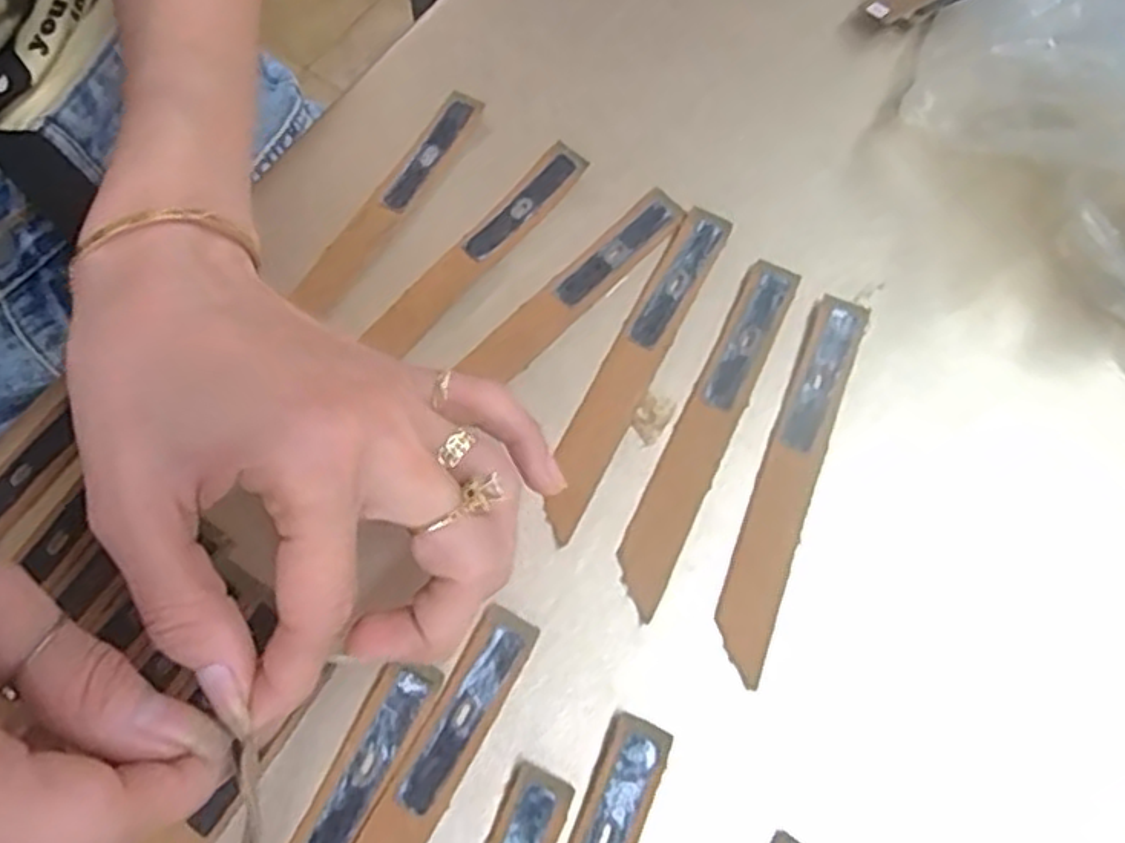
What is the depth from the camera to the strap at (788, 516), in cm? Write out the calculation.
Edge pixels: (840, 301), (732, 664)
Physical size across the line of sight ≈ 11.9 cm
Apparent size = √((840 − 732)² + (664 − 301)²) = 379 px
Focal length ≈ 860 px
Distance from the camera = focal length × physical size ÷ apparent size = 860 × 11.9 ÷ 379 = 27.0 cm
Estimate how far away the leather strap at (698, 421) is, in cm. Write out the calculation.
Edge pixels: (774, 267), (629, 596)
Physical size across the line of sight ≈ 11.7 cm
Apparent size = √((774 − 629)² + (596 − 267)²) = 360 px
Distance from the camera = focal length × physical size ÷ apparent size = 860 × 11.7 ÷ 360 = 27.9 cm
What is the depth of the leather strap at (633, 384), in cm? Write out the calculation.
Edge pixels: (712, 214), (549, 522)
Physical size across the line of sight ≈ 11.7 cm
Apparent size = √((712 − 549)² + (522 − 214)²) = 348 px
Distance from the camera = focal length × physical size ÷ apparent size = 860 × 11.7 ÷ 348 = 28.9 cm
